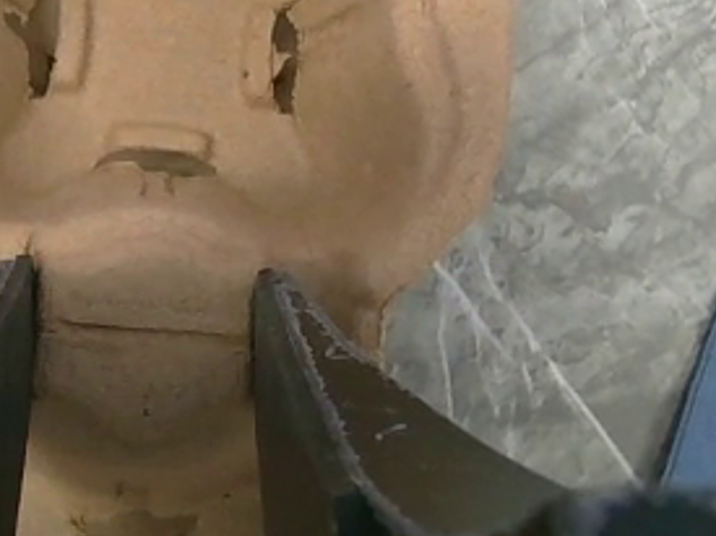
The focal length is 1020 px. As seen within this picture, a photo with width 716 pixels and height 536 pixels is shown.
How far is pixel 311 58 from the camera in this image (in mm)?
188

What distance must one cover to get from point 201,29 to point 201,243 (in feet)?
0.190

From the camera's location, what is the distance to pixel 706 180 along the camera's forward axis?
0.276 meters

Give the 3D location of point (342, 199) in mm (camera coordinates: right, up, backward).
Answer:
(-3, 12, -171)

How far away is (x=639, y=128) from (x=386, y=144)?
13.0 cm

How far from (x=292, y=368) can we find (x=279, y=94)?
3.86 inches

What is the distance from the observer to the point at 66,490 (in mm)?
168

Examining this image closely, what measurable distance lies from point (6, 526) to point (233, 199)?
72 millimetres

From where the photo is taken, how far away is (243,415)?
157 mm

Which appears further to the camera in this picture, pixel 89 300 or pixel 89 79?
pixel 89 79

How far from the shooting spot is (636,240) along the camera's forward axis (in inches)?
10.70

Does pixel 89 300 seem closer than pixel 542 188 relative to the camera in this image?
Yes

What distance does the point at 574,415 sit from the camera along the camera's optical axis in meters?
0.266

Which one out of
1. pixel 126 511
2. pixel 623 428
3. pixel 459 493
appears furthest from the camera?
pixel 623 428

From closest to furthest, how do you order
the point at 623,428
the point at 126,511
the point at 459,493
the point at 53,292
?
the point at 459,493, the point at 53,292, the point at 126,511, the point at 623,428

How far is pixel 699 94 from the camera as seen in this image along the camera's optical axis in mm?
277

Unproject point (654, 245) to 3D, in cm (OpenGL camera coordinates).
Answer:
(7.4, 0.6, -27.2)

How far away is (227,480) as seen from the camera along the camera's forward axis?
0.169 meters

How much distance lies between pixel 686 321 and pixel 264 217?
14.3 centimetres

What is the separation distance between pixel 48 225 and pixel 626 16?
0.183 metres

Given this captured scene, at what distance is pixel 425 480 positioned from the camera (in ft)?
0.259

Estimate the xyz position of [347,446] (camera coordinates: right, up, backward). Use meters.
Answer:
(-0.001, -0.014, -0.086)
